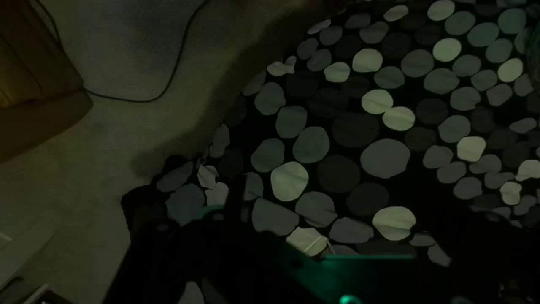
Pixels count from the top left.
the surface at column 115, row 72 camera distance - 119 centimetres
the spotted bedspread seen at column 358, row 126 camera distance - 56 centimetres
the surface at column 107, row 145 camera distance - 131 centimetres
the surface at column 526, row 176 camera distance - 60 centimetres
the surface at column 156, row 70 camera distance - 118 centimetres
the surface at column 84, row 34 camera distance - 113 centimetres
